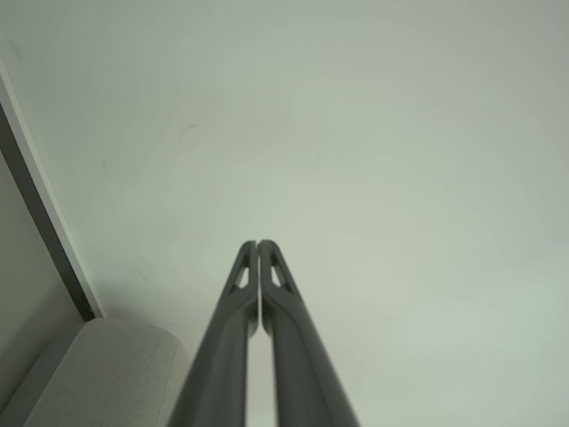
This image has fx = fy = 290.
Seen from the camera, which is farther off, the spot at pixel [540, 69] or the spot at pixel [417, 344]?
spot at pixel [417, 344]
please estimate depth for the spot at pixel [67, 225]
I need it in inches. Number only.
23.3
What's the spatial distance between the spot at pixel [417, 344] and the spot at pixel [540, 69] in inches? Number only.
29.1
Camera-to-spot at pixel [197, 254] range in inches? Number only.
25.9
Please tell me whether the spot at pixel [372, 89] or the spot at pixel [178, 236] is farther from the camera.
spot at pixel [178, 236]
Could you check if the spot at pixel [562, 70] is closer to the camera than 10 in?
no
